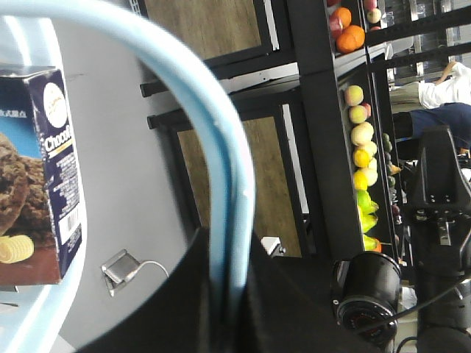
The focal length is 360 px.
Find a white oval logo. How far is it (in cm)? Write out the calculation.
Pixel: (54, 99)
Endpoints: (51, 83), (58, 127)
Apparent span = √((58 − 51)² + (127 − 83)²) = 45 px
Real span ≈ 2.4 cm
Distance = focal length × real span / apparent span = 360 × 2.4 / 45 = 19.2 cm
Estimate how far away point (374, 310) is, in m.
0.394
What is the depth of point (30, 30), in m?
0.195
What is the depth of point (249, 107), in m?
1.269
